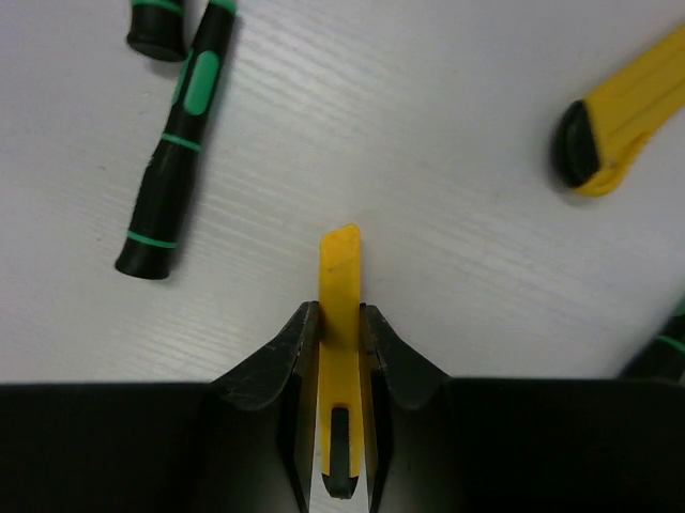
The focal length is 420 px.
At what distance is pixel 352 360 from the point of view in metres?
0.140

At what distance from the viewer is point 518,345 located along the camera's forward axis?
0.161 meters

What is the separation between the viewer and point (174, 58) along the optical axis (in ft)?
0.453

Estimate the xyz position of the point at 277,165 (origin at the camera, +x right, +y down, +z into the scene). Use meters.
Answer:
(-0.022, -0.032, 0.150)

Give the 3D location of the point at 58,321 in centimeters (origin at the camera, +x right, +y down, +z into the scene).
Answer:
(-10.4, 2.5, 15.5)

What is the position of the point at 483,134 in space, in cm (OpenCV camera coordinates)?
(5.2, -4.3, 15.0)

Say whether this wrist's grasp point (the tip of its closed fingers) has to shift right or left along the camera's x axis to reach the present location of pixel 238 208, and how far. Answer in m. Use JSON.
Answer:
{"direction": "left", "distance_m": 0.036}

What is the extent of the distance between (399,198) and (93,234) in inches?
4.38

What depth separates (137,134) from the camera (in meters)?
0.147

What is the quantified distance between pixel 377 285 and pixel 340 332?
25 mm

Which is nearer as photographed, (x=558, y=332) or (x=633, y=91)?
(x=633, y=91)

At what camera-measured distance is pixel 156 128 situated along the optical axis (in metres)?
0.147

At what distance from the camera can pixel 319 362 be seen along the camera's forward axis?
14.0 cm

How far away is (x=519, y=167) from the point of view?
0.152 metres

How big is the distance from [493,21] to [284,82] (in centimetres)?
7.6

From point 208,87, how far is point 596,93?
127mm

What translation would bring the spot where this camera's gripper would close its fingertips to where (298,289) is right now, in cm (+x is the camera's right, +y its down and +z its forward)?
(-1.5, -0.8, 0.7)

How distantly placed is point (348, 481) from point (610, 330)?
11.4 cm

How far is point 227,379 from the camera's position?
8.1 cm

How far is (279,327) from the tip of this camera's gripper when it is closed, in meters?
0.025

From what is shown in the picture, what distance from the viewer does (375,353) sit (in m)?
0.096

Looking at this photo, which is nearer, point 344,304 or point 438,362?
point 344,304

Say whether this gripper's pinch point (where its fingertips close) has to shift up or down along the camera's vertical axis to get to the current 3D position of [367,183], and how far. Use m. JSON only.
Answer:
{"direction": "up", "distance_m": 0.046}

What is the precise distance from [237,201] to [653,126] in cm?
14.6
